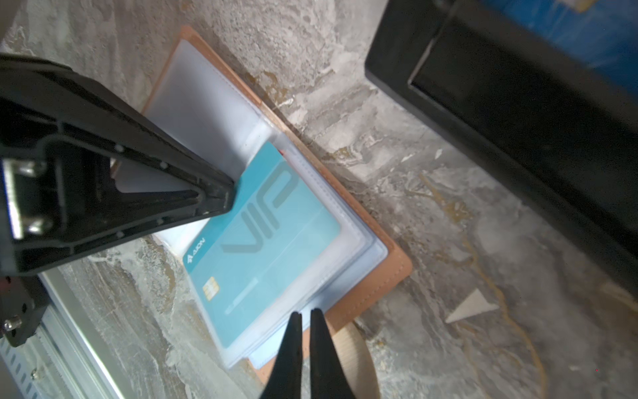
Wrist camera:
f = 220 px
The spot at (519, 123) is 0.036 m above the table.
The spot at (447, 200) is 0.000 m above the table.
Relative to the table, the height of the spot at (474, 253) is 0.000 m.
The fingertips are 0.023 m off the table.
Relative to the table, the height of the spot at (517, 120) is 0.036 m.
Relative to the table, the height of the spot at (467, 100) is 0.034 m.
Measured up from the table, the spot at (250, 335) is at 0.019 m.
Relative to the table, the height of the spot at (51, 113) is 0.066 m.
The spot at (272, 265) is 0.015 m above the table.
